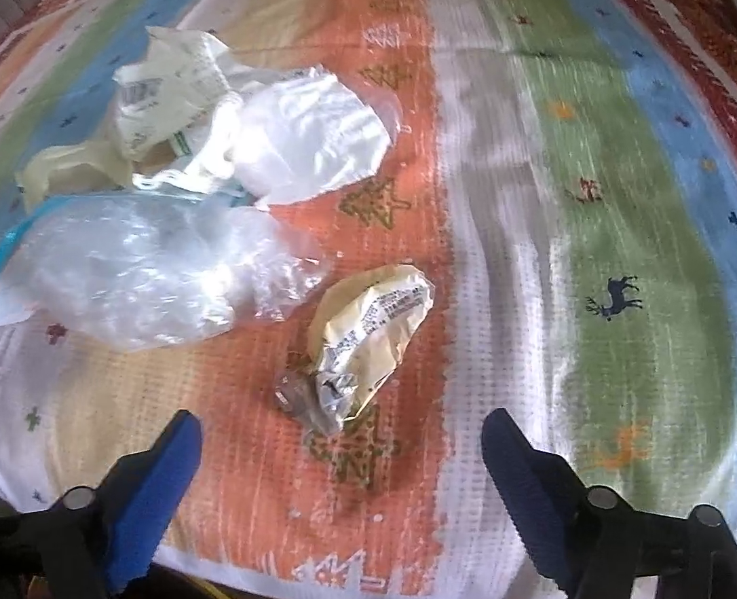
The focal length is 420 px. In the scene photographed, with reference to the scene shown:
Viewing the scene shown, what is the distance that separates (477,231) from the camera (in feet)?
0.760

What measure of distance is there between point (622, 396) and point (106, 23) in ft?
2.519

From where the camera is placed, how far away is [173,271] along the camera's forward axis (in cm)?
15.3

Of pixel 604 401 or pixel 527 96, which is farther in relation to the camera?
pixel 527 96

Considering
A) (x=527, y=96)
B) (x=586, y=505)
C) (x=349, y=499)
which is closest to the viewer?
(x=586, y=505)

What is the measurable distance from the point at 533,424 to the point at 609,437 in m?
0.045

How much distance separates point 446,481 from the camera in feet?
0.565

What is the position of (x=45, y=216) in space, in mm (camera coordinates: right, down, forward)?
(-144, -38, 144)

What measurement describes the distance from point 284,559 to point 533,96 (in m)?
0.351

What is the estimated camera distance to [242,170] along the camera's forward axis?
17.6 centimetres

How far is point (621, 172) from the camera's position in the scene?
0.816 ft

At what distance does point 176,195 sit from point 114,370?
107mm

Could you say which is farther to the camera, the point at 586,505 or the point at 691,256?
the point at 691,256

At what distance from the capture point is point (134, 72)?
21.6 cm

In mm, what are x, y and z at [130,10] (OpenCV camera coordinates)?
(-361, -457, 456)

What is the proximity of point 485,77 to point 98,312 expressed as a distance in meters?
0.317

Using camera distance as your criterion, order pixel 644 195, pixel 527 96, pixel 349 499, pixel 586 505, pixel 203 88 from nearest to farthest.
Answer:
pixel 586 505, pixel 349 499, pixel 203 88, pixel 644 195, pixel 527 96

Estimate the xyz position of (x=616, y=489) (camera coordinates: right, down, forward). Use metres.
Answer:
(0.126, 0.094, 0.167)

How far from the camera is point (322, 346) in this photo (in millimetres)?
175

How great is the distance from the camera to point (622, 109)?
0.281 meters

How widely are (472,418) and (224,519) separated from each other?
126mm

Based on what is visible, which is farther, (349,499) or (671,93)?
(671,93)

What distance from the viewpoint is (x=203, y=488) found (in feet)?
0.569
